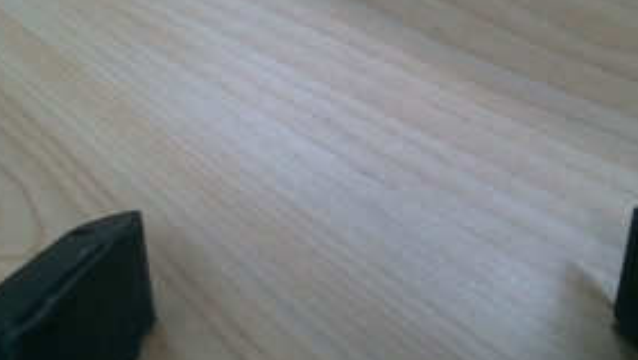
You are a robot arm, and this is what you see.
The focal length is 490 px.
1. Estimate the distance from the camera to pixel (521, 109). I need it in centimetres. A rough figure will do. Answer in a sentence.
Pixel (521, 109) sits about 12 centimetres away.
2. Length of the straight line joining pixel (521, 109) and pixel (204, 204) (centimetres)? A rough figure will do. Tell me briefly.
approx 8 centimetres
3. Please estimate how far pixel (204, 139) lies from pixel (410, 229). I need it in centimetres. A rough figure will do. Answer in a sentence.
My estimate is 5 centimetres.
